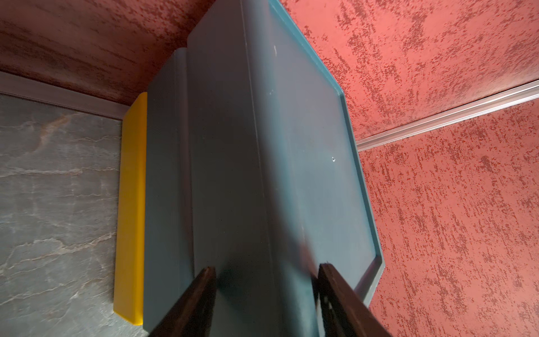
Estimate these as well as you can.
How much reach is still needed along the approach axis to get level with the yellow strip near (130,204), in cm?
About 8.6 cm.

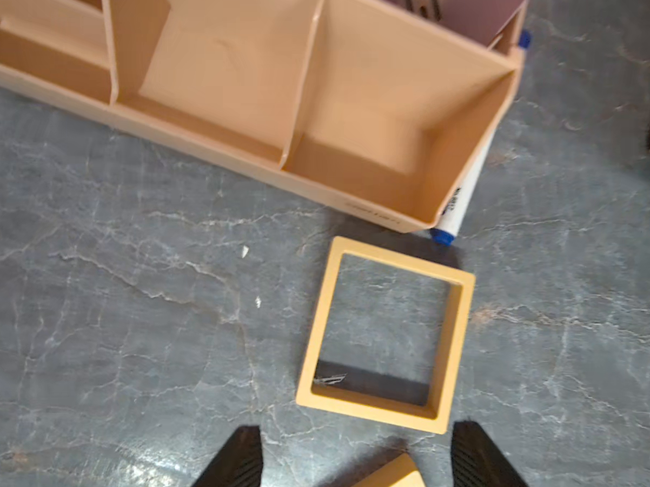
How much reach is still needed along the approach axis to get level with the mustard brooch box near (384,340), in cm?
About 11.4 cm.

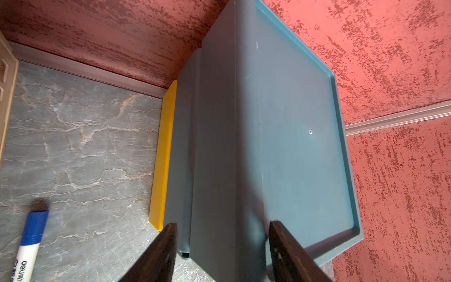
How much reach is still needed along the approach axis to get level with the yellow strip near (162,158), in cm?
About 13.6 cm.

